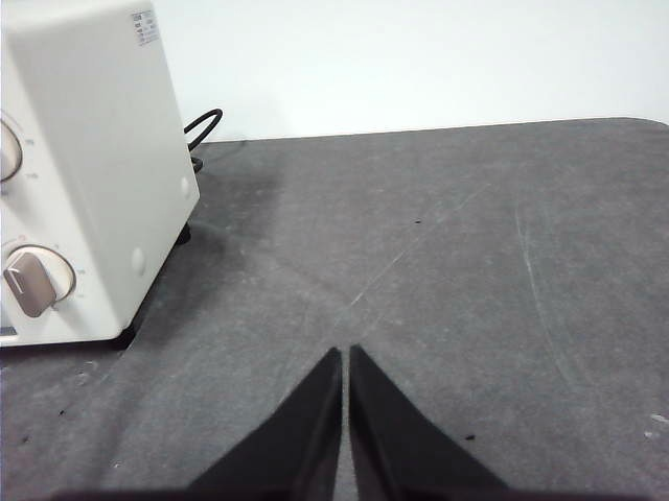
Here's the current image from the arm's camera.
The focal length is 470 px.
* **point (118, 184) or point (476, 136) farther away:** point (476, 136)
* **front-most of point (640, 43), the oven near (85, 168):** the oven near (85, 168)
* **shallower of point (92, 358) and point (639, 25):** point (92, 358)
